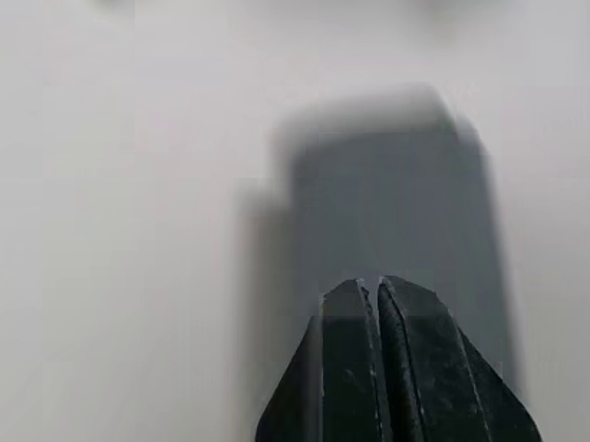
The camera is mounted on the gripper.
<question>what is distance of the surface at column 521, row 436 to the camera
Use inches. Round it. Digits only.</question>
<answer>2</answer>
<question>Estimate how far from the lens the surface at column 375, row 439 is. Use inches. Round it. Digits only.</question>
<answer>2</answer>
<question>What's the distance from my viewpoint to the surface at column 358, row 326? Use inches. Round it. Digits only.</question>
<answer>3</answer>
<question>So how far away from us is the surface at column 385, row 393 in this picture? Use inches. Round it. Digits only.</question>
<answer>3</answer>
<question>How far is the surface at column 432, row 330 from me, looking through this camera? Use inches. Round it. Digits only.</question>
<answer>3</answer>
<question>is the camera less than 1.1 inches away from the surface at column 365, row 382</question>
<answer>no</answer>
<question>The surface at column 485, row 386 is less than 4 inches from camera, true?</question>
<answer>yes</answer>
